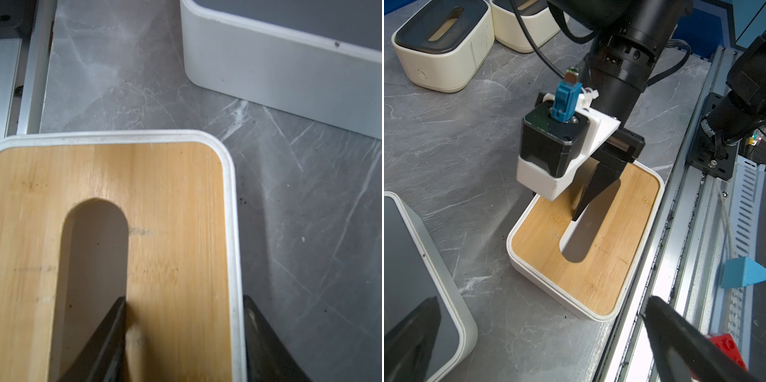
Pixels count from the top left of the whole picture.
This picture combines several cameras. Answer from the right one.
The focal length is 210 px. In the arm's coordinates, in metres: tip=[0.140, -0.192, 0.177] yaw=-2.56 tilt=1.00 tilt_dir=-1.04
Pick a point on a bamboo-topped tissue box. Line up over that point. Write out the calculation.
Bamboo-topped tissue box: at (603, 261)
Going straight down, the gripper lands at: (532, 316)
Error right in the picture ≈ 0.066 m
Error up in the picture ≈ 0.043 m
Picture right, in the arm's axes = (cos(yaw), sin(yaw)) = (cos(-2.56), sin(-2.56)) = (-0.836, -0.549)
Picture up, in the arm's axes = (-sin(yaw), cos(yaw)) = (0.549, -0.836)
Move = error right * picture right + error up * picture up = 0.066 * (-0.836, -0.549) + 0.043 * (0.549, -0.836) = (-0.032, -0.072) m
New position = tip + move = (0.140, -0.192) + (-0.032, -0.072) = (0.108, -0.264) m
Distance to move = sqrt((-0.032)^2 + (-0.072)^2) = 0.079 m
Lined up before moving (within 0.02 m)? 0.079 >= 0.02, so no
